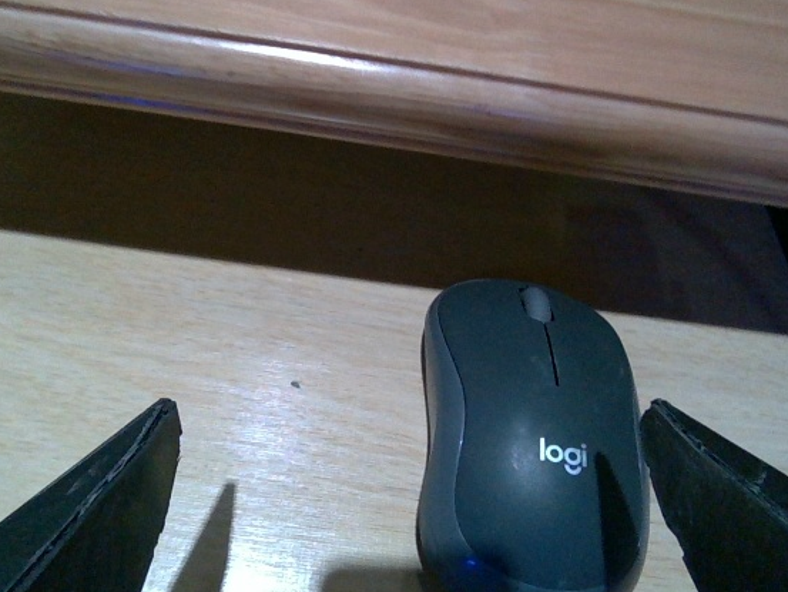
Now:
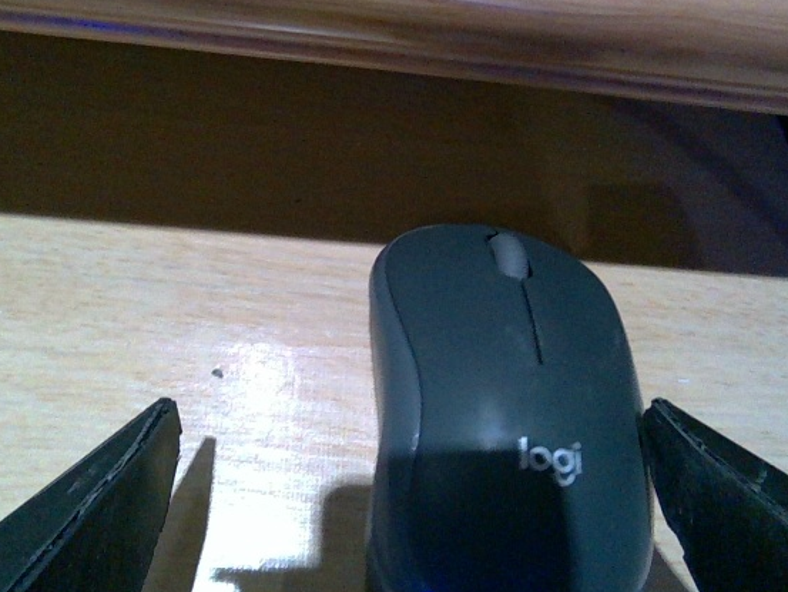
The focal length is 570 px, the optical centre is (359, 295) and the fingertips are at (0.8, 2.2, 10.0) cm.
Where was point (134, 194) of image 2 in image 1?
[228, 239]
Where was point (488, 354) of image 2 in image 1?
[517, 377]
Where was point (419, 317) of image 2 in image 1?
[464, 347]
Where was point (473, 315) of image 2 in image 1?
[503, 346]
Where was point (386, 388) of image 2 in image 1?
[439, 401]
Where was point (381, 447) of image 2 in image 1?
[431, 446]
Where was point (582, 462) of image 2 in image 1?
[587, 458]
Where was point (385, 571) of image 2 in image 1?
[431, 537]
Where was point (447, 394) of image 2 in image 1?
[485, 406]
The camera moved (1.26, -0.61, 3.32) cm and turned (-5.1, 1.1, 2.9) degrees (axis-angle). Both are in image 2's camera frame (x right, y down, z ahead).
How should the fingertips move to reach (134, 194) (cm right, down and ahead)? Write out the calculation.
Match in image 1: (228, 239)
Lens distortion: small
With the camera's turn undone = (228, 239) rotated by (5.1, -1.1, -2.9) degrees = (211, 194)
Disparity in x = 211 - 134 = 77 px
Pixels from centre = 211 - 359 = -148 px
Depth = (focal length * move right - pixels from centre * move ahead) / disparity = (570 * 1.26 - (-148) * 3.32) / 77 = (718.2 - (-491.36)) / 77 = 1209.56 / 77 = 15.7 cm
Right of the camera = (x - centre x) * depth / focal length = (134 - 359) * 15.7 / 570 = -6.2 cm
Down from the camera = (y - centre y) * depth / focal length = (194 - 295) * 15.7 / 570 = -2.8 cm
Offset = (right, down, depth) - fingertips = (-6.2, -2.8, 15.7) - (0.8, 2.2, 10.0) = (-7.0, -5.0, 5.7) cm
Between the fingers? no
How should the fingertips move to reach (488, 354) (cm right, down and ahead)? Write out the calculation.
Match in image 1: (517, 377)
Lens distortion: small
With the camera's turn undone = (517, 377) rotated by (5.1, -1.1, -2.9) degrees = (507, 318)
Disparity in y = 318 - 354 = -36 px
Pixels from centre = 318 - 295 = 23 px
Depth = (focal length * move down - pixels from centre * move ahead) / disparity = (570 * (-0.61) - 23 * 3.32) / (-36) = (-347.7 - 76.36) / (-36) = -424.06 / (-36) = 11.8 cm
Right of the camera = (x - centre x) * depth / focal length = (488 - 359) * 11.8 / 570 = 2.7 cm
Down from the camera = (y - centre y) * depth / focal length = (354 - 295) * 11.8 / 570 = 1.2 cm
Offset = (right, down, depth) - fingertips = (2.7, 1.2, 11.8) - (0.8, 2.2, 10.0) = (1.9, -1.0, 1.8) cm
Between the fingers? no
